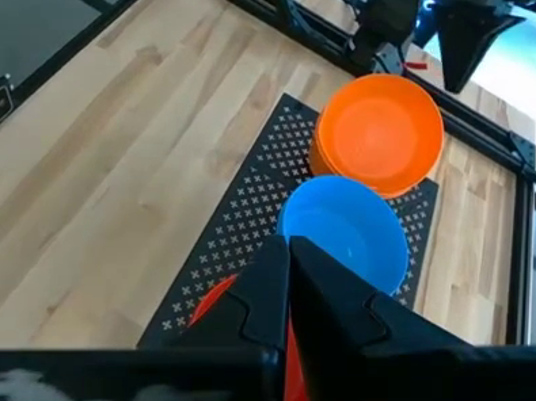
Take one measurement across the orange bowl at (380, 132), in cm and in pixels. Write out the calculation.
Actual size ≈ 12.4 cm
Edges: (327, 104), (438, 158)
Apparent size = sqrt((438 - 327)^2 + (158 - 104)^2) = 123 px
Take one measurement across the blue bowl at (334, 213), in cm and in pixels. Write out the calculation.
Actual size ≈ 11.4 cm
Edges: (291, 193), (408, 257)
Apparent size = sqrt((408 - 291)^2 + (257 - 193)^2) = 133 px
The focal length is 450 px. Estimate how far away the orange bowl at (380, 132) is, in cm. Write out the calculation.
Depth = focal length * actual size / apparent size = 450 * 12.4 / 123 = 45.4 cm
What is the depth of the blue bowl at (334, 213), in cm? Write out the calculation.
Depth = focal length * actual size / apparent size = 450 * 11.4 / 133 = 38.6 cm
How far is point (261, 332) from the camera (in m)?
0.063
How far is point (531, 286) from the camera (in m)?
0.674
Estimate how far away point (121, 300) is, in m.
0.478
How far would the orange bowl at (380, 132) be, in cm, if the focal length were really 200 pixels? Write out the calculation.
Depth = focal length * actual size / apparent size = 200 * 12.4 / 123 = 20.2 cm
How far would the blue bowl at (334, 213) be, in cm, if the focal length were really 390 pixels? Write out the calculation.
Depth = focal length * actual size / apparent size = 390 * 11.4 / 133 = 33.4 cm
